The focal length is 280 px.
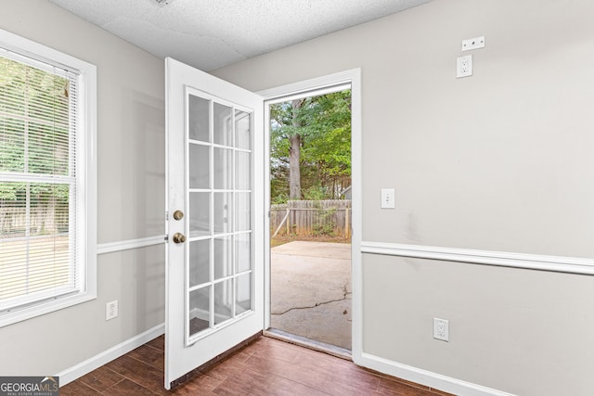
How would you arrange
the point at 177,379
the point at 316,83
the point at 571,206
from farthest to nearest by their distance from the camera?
1. the point at 316,83
2. the point at 177,379
3. the point at 571,206

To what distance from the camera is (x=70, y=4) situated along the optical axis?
5.67ft

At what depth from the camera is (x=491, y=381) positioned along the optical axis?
1.57 m

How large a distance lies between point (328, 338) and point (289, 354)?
17.3 inches

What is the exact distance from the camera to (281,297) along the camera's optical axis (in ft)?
11.4

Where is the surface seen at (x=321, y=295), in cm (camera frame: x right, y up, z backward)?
(31, -124, -357)

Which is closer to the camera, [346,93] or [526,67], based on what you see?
[526,67]

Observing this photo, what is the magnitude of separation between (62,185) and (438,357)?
2.59 m

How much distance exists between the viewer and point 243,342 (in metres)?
2.18

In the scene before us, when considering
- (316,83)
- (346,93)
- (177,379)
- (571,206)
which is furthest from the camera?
(346,93)

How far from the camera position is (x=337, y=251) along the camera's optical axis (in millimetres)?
6031

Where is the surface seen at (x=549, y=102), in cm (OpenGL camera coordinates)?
(131, 49, -145)

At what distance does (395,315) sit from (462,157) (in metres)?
1.08

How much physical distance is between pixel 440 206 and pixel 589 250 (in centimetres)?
69

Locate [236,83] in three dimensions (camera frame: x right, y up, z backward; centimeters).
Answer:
(-55, 104, -252)

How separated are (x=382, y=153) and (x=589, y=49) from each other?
1084 millimetres

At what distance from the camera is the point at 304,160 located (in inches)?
307

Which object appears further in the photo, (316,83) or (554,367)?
(316,83)

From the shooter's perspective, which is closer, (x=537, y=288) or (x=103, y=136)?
(x=537, y=288)

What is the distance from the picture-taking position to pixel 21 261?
161cm

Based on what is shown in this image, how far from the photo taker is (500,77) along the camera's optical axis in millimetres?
1549

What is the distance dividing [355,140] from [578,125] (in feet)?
3.77

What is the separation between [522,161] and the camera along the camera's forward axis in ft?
4.95
